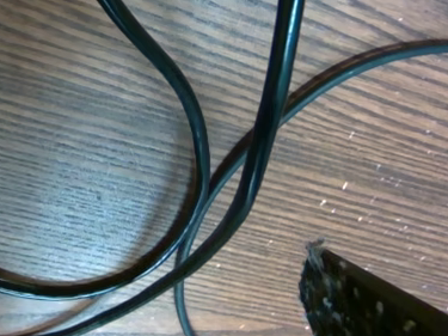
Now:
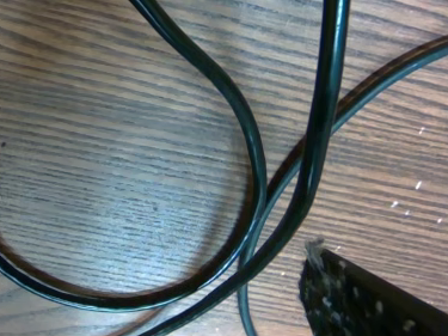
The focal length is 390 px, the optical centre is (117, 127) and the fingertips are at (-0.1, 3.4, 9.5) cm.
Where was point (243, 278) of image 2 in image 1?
[186, 269]
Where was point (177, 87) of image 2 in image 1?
[128, 77]
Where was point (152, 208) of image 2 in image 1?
[95, 197]
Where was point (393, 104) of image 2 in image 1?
[329, 109]
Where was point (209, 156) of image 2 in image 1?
[156, 147]
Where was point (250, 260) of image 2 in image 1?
[193, 252]
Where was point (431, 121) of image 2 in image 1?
[360, 126]
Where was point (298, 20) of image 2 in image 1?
[249, 20]
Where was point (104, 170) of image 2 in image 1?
[49, 156]
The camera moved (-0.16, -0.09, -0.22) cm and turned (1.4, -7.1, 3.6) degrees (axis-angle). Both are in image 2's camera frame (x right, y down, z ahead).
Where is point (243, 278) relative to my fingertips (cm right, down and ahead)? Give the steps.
In image 1: (186, 269)
Lens distortion: small
Without the rotation = (186, 269) rotated by (-1.4, 7.1, -3.6) degrees = (248, 278)
Parallax in x = 248 - 243 = 5 px, too small to triangulate
Estimated depth ≈ 15.4 cm
Right of the camera = (x - centre x) * depth / focal length = (243 - 117) * 15.4 / 390 = 5.0 cm
Down from the camera = (y - centre y) * depth / focal length = (278 - 127) * 15.4 / 390 = 6.0 cm
From the fingertips = (right, down, depth) - fingertips = (5.0, 6.0, 15.4) - (-0.1, 3.4, 9.5) = (5.1, 2.6, 5.9) cm
Would the fingertips close on that exact spot? no
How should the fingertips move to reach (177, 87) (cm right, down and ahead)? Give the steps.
In image 1: (128, 77)
Lens distortion: small
Without the rotation = (128, 77) rotated by (-1.4, 7.1, -3.6) degrees = (174, 84)
Parallax in x = 174 - 177 = -3 px, too small to triangulate
Estimated depth ≈ 13.7 cm
Right of the camera = (x - centre x) * depth / focal length = (177 - 117) * 13.7 / 390 = 2.1 cm
Down from the camera = (y - centre y) * depth / focal length = (87 - 127) * 13.7 / 390 = -1.4 cm
From the fingertips = (right, down, depth) - fingertips = (2.1, -1.4, 13.7) - (-0.1, 3.4, 9.5) = (2.2, -4.8, 4.2) cm
Would the fingertips close on that exact spot? no
